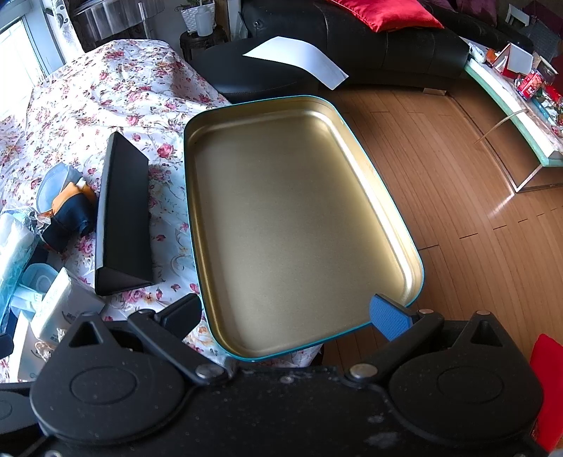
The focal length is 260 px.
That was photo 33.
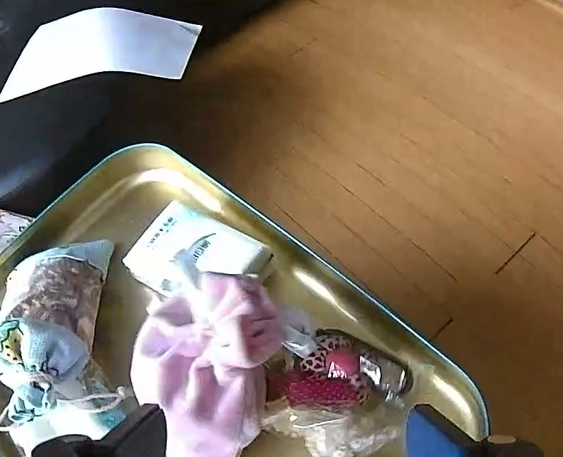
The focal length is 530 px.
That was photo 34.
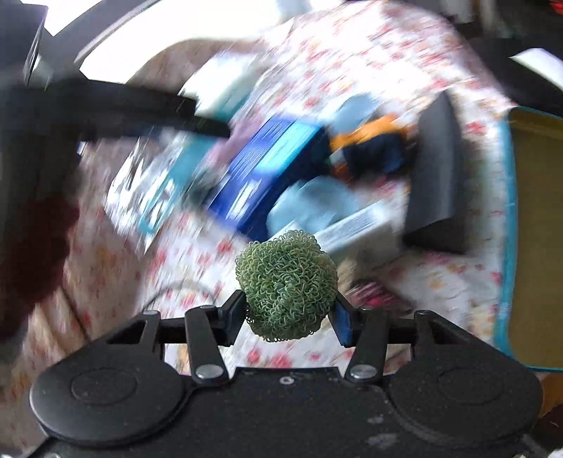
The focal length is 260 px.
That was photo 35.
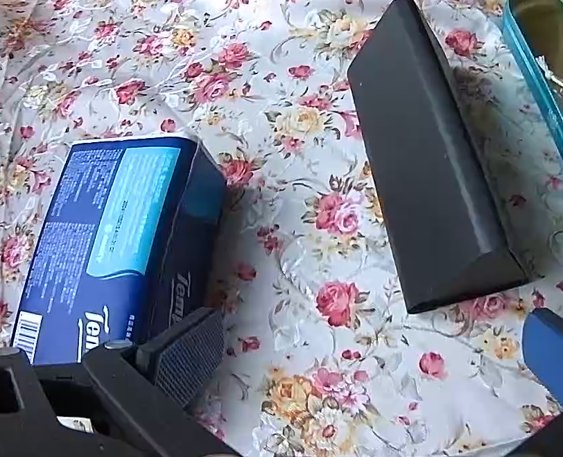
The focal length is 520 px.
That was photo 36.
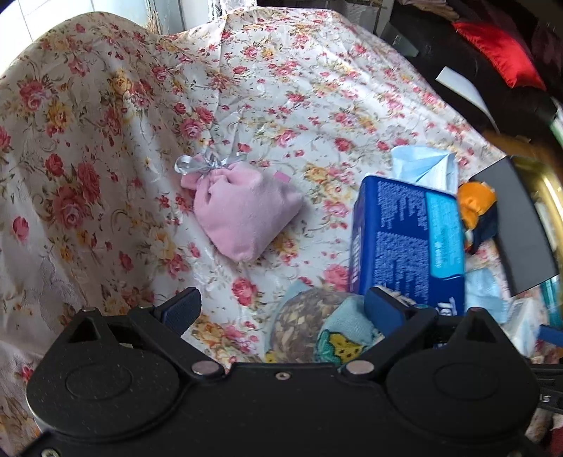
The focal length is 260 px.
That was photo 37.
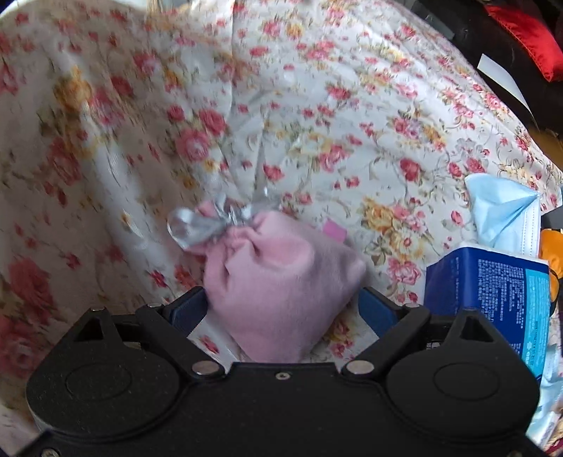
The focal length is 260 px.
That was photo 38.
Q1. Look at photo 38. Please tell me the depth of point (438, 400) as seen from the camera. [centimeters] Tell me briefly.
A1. The depth is 4.1 centimetres.

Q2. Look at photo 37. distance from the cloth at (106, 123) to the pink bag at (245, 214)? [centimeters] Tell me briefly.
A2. About 14.2 centimetres.

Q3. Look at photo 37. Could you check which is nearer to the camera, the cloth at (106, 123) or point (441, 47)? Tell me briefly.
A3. The cloth at (106, 123) is closest.

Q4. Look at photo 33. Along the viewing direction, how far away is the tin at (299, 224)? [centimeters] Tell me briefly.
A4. 26.1 centimetres from the camera.

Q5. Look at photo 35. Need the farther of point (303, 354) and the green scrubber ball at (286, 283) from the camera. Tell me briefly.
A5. Point (303, 354), I'd say.

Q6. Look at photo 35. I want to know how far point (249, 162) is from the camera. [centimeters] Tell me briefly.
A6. 28.4 centimetres from the camera.

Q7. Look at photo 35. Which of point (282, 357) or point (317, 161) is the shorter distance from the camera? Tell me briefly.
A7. Point (282, 357) is closer to the camera.

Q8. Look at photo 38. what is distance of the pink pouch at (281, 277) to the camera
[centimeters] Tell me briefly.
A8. Looks like 12.3 centimetres.

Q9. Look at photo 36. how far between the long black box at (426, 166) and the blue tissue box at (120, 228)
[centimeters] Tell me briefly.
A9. My estimate is 15.2 centimetres.

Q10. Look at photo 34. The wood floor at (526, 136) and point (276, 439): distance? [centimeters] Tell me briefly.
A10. 69.1 centimetres

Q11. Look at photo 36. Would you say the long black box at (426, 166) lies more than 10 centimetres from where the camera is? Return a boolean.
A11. True

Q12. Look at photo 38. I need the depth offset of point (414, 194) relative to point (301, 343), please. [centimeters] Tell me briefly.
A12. It's 6.2 centimetres deeper.

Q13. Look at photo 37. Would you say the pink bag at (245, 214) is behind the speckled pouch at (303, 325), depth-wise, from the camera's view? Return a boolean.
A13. True

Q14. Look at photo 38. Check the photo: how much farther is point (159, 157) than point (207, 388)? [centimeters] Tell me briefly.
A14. 10.4 centimetres, approximately.

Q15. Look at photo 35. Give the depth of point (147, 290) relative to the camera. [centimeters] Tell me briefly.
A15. Depth: 36.2 centimetres.

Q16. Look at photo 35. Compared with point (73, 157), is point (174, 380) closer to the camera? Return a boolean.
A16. True

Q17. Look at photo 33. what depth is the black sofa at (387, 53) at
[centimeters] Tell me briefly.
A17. Around 74.2 centimetres.

